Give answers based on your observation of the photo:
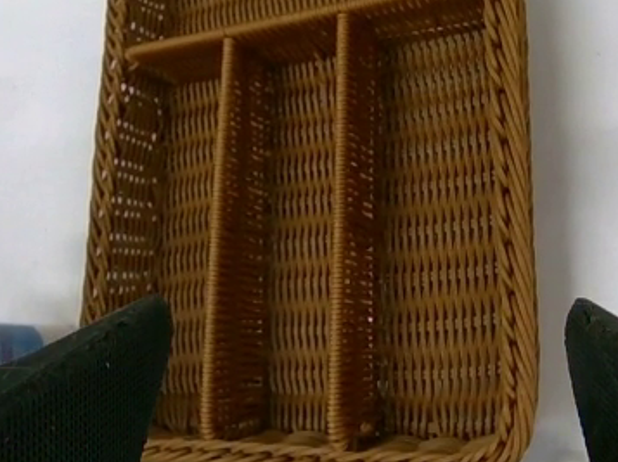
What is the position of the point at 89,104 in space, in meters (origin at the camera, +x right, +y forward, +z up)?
(-0.181, 0.591, 0.106)

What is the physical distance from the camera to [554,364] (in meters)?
0.368

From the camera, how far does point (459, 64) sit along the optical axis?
0.420 metres

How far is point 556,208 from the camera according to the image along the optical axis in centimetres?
38.1

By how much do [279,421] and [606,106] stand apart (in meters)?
0.280

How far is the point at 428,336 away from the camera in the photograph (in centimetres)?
40.2

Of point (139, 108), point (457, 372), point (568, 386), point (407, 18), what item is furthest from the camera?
point (139, 108)

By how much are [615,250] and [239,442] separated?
0.788 feet

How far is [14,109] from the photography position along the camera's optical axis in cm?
63.8

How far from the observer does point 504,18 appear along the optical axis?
0.350m

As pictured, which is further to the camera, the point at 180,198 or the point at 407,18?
the point at 180,198

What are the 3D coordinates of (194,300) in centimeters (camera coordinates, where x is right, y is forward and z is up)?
(-7.8, 49.0, -4.8)

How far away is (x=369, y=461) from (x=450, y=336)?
0.086 m

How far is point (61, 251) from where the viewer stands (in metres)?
0.576

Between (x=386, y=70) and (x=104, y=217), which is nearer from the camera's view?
(x=386, y=70)

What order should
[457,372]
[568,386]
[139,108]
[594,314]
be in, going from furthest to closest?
[139,108] → [457,372] → [568,386] → [594,314]

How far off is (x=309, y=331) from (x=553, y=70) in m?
0.223

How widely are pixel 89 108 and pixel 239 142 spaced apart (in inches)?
7.96

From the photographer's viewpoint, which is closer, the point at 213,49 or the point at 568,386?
the point at 568,386

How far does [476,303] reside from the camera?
0.387 meters

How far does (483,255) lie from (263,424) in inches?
7.00

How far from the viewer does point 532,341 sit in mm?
320

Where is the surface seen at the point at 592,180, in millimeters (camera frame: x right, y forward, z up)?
(163, 373, 29)
